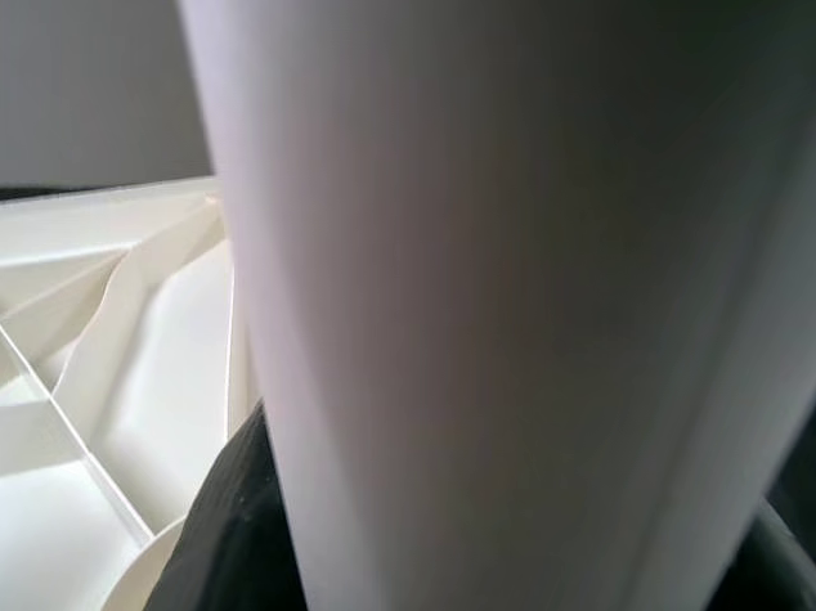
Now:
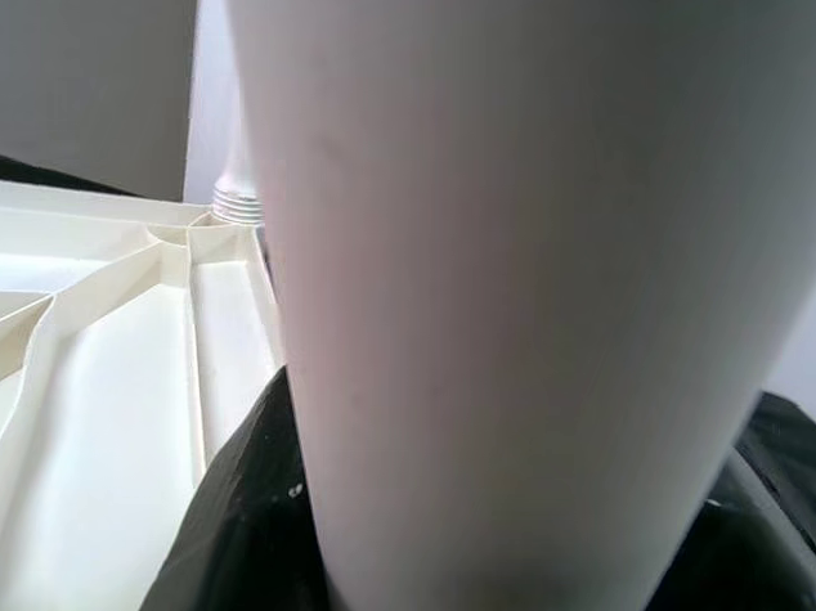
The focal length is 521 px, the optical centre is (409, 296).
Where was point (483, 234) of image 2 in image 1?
out of view
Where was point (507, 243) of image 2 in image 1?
out of view
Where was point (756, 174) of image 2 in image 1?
out of view
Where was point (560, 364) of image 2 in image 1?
out of view
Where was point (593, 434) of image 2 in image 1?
out of view
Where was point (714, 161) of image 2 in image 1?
out of view
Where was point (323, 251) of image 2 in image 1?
out of view
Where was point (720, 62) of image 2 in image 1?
out of view
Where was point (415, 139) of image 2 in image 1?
out of view
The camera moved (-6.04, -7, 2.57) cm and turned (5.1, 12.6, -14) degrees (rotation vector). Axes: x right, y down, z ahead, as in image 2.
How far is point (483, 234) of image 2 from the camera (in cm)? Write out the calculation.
In image 1: out of view, so can't triangulate
Estimated depth ≈ 4.5 cm
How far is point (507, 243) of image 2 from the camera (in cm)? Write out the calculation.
In image 1: out of view, so can't triangulate
Estimated depth ≈ 4.5 cm
